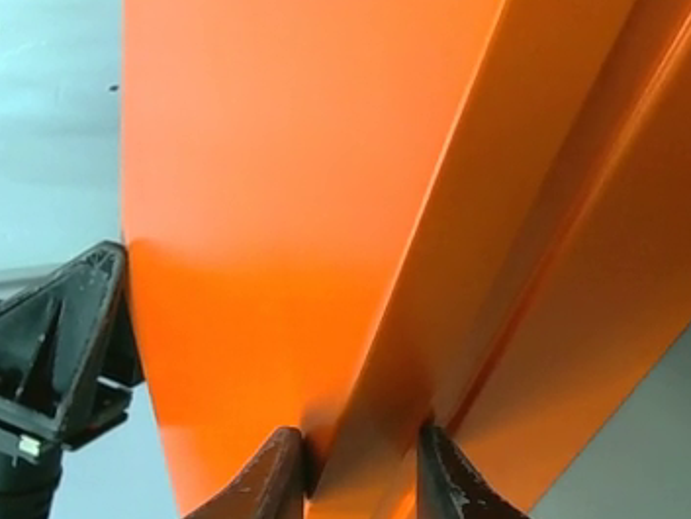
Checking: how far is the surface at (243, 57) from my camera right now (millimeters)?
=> 158
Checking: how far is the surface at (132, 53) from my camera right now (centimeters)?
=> 26.5
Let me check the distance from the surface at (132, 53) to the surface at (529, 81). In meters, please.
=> 0.205
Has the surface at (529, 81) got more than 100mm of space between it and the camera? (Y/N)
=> N.
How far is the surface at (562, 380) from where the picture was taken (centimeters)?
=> 14.2
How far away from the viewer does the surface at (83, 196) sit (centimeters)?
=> 61.5
